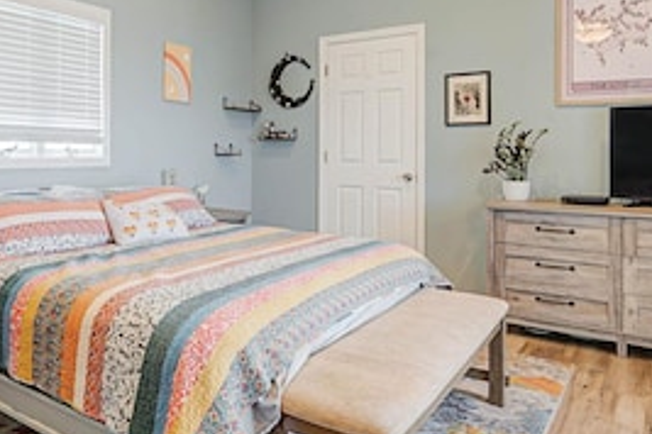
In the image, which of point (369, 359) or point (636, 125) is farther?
point (636, 125)

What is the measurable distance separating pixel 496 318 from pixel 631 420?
0.82 metres

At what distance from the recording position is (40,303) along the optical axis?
203 cm

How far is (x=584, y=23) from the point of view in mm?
4260

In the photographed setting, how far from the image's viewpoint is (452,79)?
465 cm

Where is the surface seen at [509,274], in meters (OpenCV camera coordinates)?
(1.09, 0.33, 4.10)

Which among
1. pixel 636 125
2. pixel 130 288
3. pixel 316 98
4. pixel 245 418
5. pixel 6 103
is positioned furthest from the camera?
pixel 316 98

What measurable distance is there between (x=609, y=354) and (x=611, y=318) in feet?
0.77

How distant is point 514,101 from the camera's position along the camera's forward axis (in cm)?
448

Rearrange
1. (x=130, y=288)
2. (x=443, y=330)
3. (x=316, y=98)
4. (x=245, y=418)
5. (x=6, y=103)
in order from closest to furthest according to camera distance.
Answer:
(x=245, y=418) < (x=130, y=288) < (x=443, y=330) < (x=6, y=103) < (x=316, y=98)

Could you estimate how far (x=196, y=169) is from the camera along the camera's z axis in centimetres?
484

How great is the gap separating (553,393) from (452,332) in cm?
113

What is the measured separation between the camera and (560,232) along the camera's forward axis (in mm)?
3951

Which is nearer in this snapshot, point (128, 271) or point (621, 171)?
point (128, 271)

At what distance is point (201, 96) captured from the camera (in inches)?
190

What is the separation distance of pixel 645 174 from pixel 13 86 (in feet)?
12.7

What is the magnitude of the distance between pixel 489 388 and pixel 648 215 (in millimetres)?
1477

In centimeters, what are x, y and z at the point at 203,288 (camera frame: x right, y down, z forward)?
(-44, 24, 204)

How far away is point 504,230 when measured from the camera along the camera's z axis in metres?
4.09

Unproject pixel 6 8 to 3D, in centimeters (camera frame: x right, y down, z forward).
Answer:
(-194, -126, 318)

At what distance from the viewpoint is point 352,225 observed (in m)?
5.14

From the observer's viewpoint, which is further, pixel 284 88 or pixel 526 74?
pixel 284 88

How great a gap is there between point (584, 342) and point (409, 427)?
280 centimetres
